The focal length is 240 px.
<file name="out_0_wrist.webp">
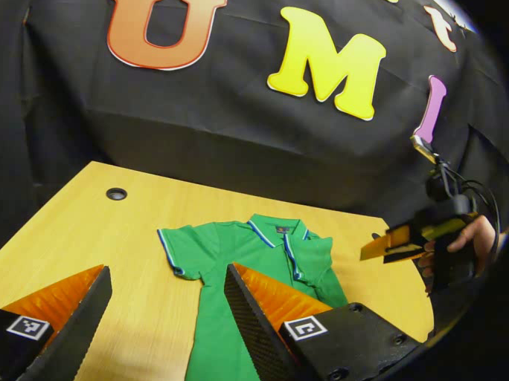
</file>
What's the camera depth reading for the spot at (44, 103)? Depth: 0.158 meters.
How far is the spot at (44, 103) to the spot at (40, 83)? Estimated: 0.026 meters.
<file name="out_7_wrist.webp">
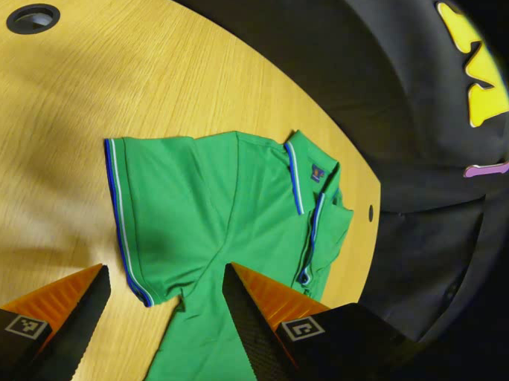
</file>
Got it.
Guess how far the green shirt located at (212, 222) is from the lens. 0.253 meters.
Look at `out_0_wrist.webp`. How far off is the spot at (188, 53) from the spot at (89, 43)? It's about 0.101 meters.
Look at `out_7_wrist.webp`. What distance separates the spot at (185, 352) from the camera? 0.227 meters.
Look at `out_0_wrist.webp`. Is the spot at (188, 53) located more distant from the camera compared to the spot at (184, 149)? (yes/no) No
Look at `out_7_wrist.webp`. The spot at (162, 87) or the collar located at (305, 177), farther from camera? Probably the collar located at (305, 177).
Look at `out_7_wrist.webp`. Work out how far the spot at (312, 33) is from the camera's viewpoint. Roughly 0.286 meters from the viewpoint.
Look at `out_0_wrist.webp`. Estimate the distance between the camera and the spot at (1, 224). 0.160 meters.
